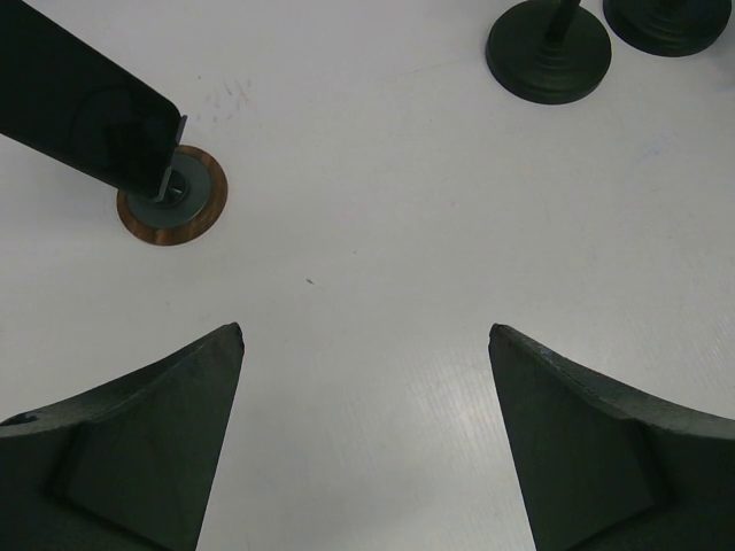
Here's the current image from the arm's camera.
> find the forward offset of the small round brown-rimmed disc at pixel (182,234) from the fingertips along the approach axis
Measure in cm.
about 18 cm
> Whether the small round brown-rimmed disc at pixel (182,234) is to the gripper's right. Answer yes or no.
no
